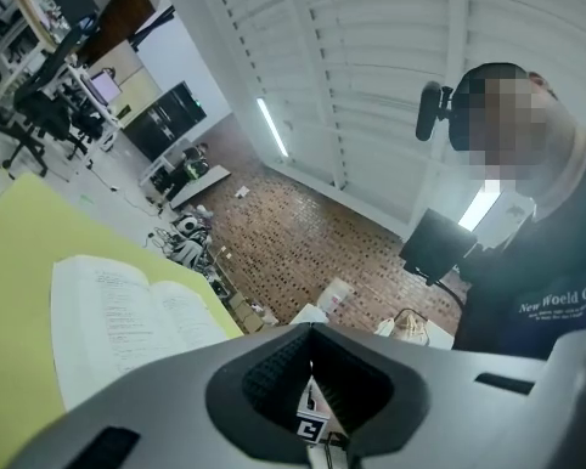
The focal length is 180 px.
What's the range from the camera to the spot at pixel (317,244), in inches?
The camera is 120.2in from the spot at pixel (317,244).
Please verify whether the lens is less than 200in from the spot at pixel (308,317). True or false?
True.
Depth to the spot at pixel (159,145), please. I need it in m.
6.626m from the camera.
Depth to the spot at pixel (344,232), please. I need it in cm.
300.2cm or so.
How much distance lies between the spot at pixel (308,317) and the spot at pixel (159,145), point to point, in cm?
roughly 890.0cm
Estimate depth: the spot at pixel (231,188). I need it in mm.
That's 4618mm.
